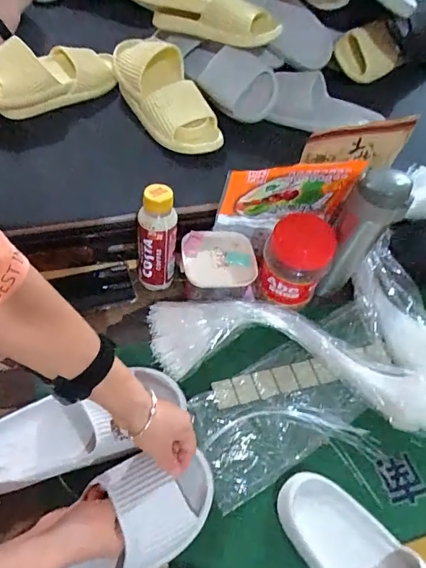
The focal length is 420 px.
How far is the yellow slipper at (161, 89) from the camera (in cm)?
73.5
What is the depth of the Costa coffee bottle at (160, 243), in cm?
62.8
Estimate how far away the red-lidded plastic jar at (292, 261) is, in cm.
61.6
